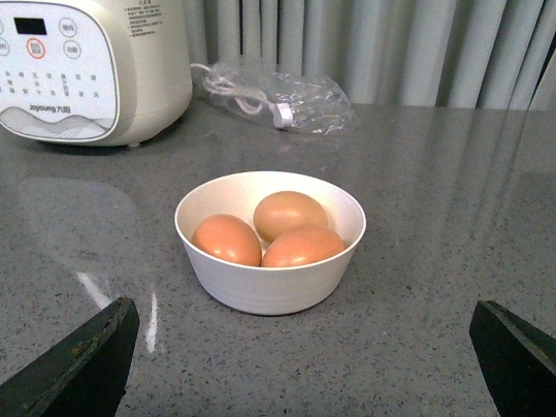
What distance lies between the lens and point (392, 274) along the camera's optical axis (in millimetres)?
285

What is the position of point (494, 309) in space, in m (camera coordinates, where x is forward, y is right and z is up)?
(0.094, 0.049, -0.023)

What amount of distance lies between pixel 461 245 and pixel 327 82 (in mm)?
305

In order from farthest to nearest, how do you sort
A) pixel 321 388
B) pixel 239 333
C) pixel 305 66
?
1. pixel 305 66
2. pixel 239 333
3. pixel 321 388

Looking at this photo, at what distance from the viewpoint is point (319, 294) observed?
238 millimetres

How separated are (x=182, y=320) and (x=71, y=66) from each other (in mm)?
286

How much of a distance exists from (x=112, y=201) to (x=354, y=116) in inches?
13.07

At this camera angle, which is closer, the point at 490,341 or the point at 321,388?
the point at 490,341

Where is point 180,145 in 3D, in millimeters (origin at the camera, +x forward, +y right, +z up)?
(484, -116, 75)

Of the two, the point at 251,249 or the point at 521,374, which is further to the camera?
the point at 251,249

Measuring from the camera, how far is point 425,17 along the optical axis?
2.038ft

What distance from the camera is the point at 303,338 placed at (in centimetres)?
23.0

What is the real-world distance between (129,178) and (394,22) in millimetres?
472

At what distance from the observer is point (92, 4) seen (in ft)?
1.20

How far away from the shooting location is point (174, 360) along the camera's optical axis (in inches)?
8.39

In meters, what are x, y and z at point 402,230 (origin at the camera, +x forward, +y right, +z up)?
(0.335, 0.101, -0.018)

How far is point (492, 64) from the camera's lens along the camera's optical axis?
0.66m

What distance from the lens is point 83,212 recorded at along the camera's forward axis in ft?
1.13

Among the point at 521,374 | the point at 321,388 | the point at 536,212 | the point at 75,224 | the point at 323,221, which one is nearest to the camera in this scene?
the point at 521,374

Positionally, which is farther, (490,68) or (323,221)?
(490,68)

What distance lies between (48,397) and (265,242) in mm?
227

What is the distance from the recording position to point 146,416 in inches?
7.29

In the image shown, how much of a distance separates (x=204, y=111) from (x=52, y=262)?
1.214 feet
